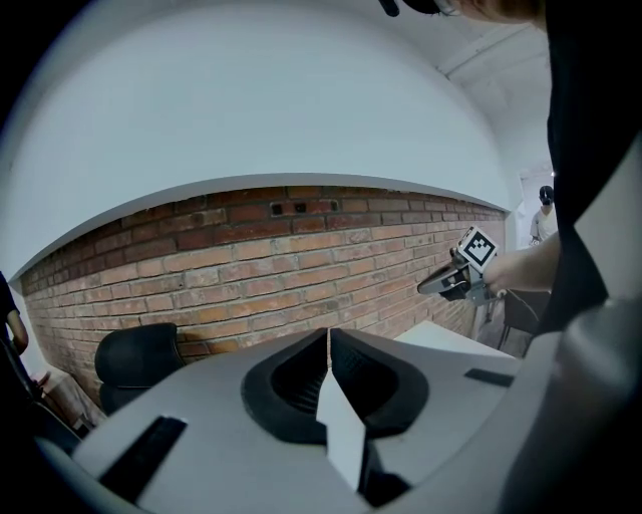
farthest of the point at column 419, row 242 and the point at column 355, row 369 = The point at column 419, row 242
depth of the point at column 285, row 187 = 45.6 centimeters
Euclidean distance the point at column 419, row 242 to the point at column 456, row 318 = 85.4 centimeters
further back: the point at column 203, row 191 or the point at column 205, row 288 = The point at column 205, row 288
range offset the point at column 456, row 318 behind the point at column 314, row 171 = 58.5 centimeters
